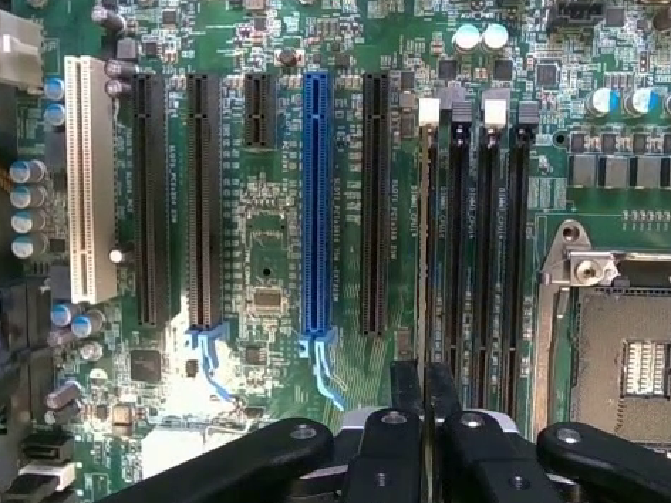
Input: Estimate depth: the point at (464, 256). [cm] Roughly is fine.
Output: 19 centimeters
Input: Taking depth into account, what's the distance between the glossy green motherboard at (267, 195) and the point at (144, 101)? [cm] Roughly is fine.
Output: 5 centimeters
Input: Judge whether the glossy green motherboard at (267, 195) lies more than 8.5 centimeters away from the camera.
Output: yes
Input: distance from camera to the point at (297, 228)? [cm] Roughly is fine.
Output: 20 centimeters
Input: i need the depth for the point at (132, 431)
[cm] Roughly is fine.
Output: 22 centimeters
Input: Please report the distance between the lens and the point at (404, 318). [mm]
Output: 200 millimeters
